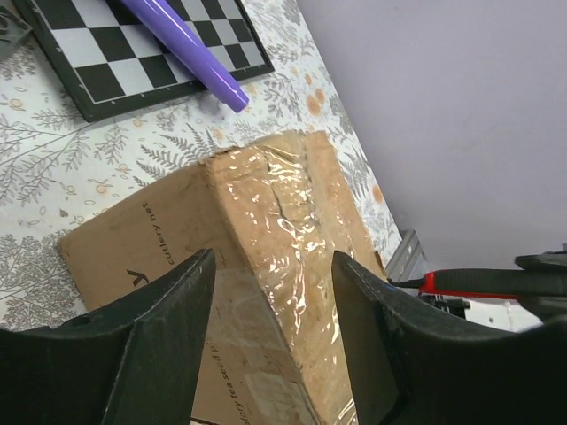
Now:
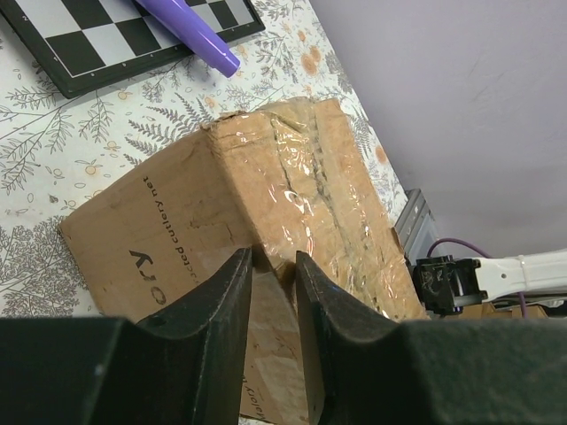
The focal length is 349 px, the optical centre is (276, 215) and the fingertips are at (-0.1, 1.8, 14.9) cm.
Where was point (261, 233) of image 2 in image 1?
[251, 259]
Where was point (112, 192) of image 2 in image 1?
[113, 215]
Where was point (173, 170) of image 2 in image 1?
[171, 198]
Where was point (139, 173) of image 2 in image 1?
[139, 198]
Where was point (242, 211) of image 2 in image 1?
[234, 238]
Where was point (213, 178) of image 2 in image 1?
[208, 208]
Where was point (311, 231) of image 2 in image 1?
[301, 255]
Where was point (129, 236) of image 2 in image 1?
[127, 256]
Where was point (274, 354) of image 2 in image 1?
[262, 371]
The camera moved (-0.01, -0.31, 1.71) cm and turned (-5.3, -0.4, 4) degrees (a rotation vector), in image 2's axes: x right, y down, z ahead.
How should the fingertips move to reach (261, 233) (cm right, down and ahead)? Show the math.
Same point in image 1: (251, 259)
Lens distortion: small
Without the rotation = (251, 259) rotated by (5.3, 0.4, -4) degrees = (256, 228)
Parallax in x = 256 - 261 = -5 px, too small to triangulate
Estimated depth ≈ 14.6 cm
Right of the camera = (x - centre x) × depth / focal length = (261 - 276) × 14.6 / 349 = -0.6 cm
Down from the camera = (y - centre y) × depth / focal length = (233 - 215) × 14.6 / 349 = 0.8 cm
Offset = (right, down, depth) - fingertips = (-0.6, 0.8, 14.6) - (-0.1, 1.8, 14.9) = (-0.5, -1.0, -0.3) cm
Between the fingers? maybe
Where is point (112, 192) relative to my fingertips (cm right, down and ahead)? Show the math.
Same point in image 1: (113, 215)
Lens distortion: small
Without the rotation = (113, 215) rotated by (5.3, 0.4, -4) degrees = (115, 194)
Parallax in x = 115 - 112 = 3 px, too small to triangulate
Estimated depth ≈ 20.3 cm
Right of the camera = (x - centre x) × depth / focal length = (112 - 276) × 20.3 / 349 = -9.5 cm
Down from the camera = (y - centre y) × depth / focal length = (192 - 215) × 20.3 / 349 = -1.3 cm
Offset = (right, down, depth) - fingertips = (-9.5, -1.3, 20.3) - (-0.1, 1.8, 14.9) = (-9.4, -3.1, 5.4) cm
Between the fingers? no
